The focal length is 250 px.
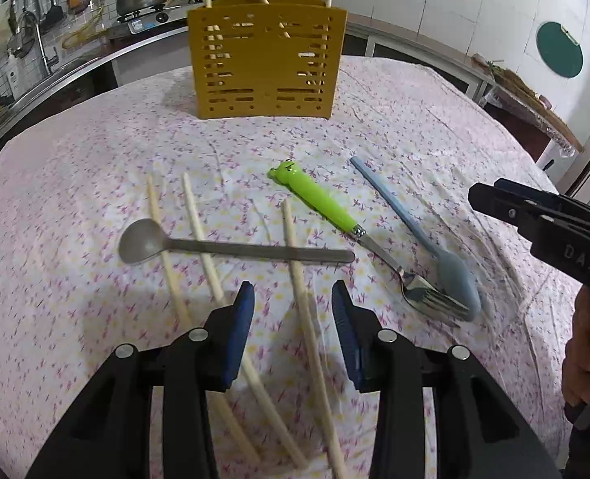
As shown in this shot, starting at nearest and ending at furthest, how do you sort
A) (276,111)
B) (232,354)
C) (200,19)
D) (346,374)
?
(232,354) → (346,374) → (200,19) → (276,111)

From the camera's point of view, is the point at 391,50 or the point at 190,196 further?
the point at 391,50

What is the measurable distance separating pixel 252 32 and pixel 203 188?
0.156 meters

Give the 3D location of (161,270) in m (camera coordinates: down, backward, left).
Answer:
(0.021, -0.148, 0.087)

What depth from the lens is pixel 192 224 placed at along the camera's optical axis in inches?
6.59

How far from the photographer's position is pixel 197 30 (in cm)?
16.1

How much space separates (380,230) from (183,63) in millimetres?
1141

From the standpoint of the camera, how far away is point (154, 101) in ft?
0.872

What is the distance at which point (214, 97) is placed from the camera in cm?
22.9

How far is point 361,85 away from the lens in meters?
0.329

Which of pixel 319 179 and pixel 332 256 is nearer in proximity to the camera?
pixel 332 256

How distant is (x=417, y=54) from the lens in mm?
749

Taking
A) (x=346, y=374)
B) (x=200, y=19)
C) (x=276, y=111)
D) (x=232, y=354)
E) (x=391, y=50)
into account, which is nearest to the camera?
(x=232, y=354)

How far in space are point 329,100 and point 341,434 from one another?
0.297 metres

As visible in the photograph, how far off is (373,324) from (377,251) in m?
0.093

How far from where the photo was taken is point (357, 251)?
17.0cm

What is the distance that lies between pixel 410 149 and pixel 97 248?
31.0 cm

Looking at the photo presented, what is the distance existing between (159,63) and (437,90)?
3.277 feet

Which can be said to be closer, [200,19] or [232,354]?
[232,354]

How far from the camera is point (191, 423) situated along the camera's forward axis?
42 millimetres

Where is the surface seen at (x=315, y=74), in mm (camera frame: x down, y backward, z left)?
(-171, -220, -22)

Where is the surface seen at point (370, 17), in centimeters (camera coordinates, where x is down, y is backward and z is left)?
(-143.5, -110.1, -49.9)

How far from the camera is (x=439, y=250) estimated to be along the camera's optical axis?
0.563ft
